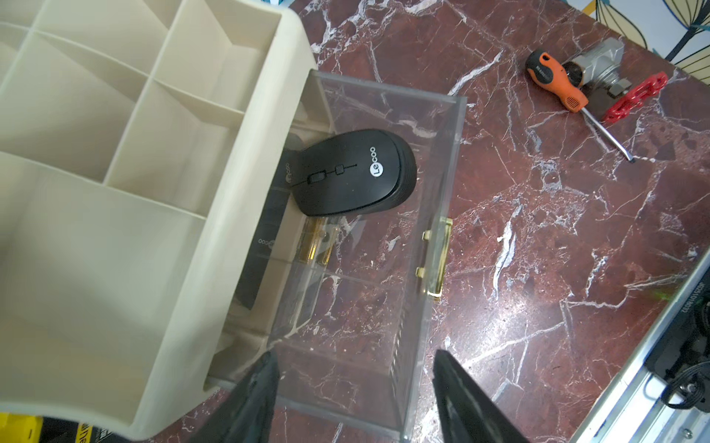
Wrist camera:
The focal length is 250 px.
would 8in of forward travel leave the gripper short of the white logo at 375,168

no

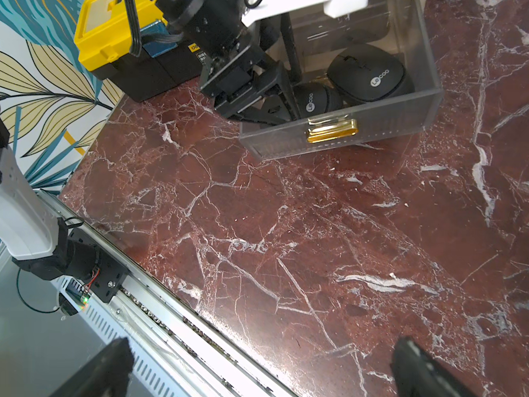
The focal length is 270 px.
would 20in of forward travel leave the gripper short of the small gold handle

no

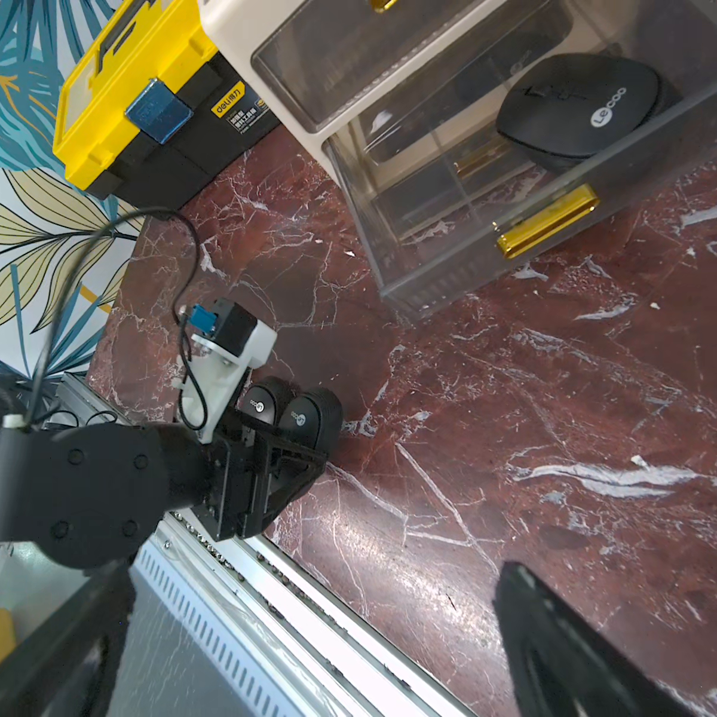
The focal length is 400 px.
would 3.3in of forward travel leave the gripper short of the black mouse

yes

